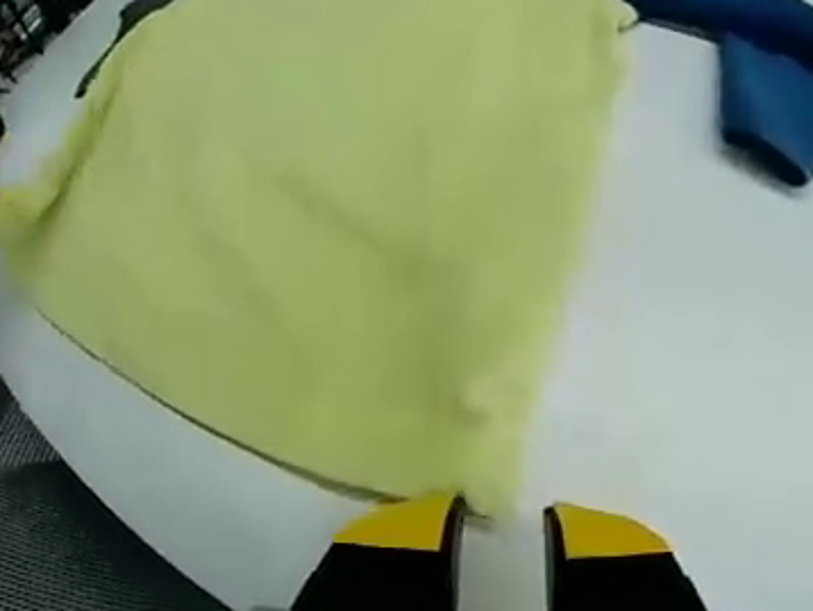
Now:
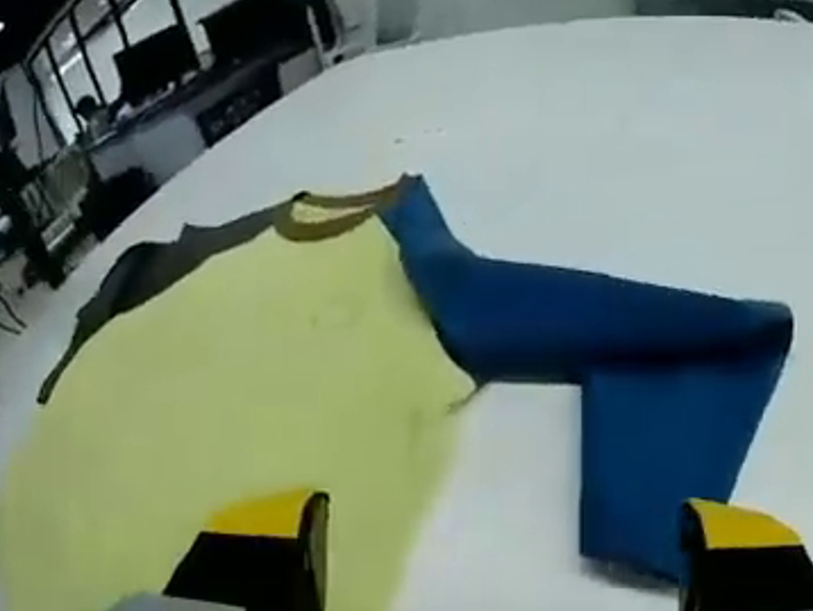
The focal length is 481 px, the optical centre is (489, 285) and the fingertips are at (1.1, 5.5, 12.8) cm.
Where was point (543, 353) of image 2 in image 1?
[694, 9]
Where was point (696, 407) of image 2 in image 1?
[803, 90]
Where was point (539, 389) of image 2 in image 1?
[683, 37]
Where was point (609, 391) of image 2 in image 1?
[743, 51]
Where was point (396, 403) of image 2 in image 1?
[564, 21]
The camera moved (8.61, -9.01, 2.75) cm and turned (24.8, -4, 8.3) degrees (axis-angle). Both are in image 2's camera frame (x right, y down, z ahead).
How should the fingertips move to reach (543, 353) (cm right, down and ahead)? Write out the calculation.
In image 1: (694, 9)
Lens distortion: too large to triangulate
Estimated depth ~ 21.8 cm
Right of the camera = (x - centre x) * depth / focal length = (543 - 489) * 21.8 / 481 = 2.4 cm
Down from the camera = (y - centre y) * depth / focal length = (353 - 285) * 21.8 / 481 = 3.1 cm
Offset = (right, down, depth) - fingertips = (2.4, 3.1, 21.8) - (1.1, 5.5, 12.8) = (1.3, -2.4, 9.0) cm
Between the fingers? no
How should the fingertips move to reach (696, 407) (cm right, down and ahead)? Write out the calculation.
In image 1: (803, 90)
Lens distortion: too large to triangulate
Estimated depth ~ 18.5 cm
Right of the camera ~ 8.7 cm
Down from the camera ~ 5.2 cm
Offset = (right, down, depth) - fingertips = (8.7, 5.2, 18.5) - (1.1, 5.5, 12.8) = (7.6, -0.3, 5.7) cm
Between the fingers? no
